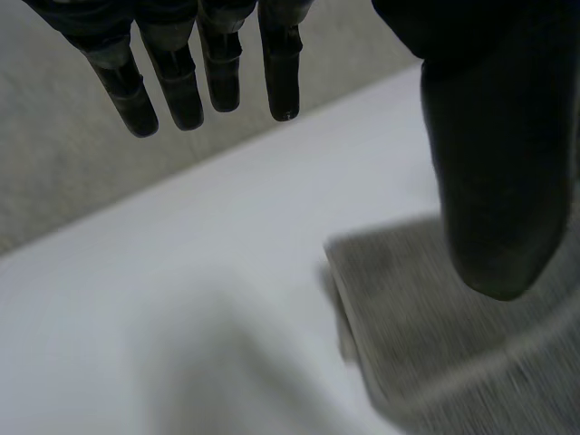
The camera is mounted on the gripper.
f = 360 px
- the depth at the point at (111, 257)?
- 46.6 centimetres
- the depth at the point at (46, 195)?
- 54.4 centimetres
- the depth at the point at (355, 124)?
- 65.8 centimetres
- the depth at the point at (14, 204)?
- 52.5 centimetres
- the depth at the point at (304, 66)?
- 73.4 centimetres
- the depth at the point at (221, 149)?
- 68.7 centimetres
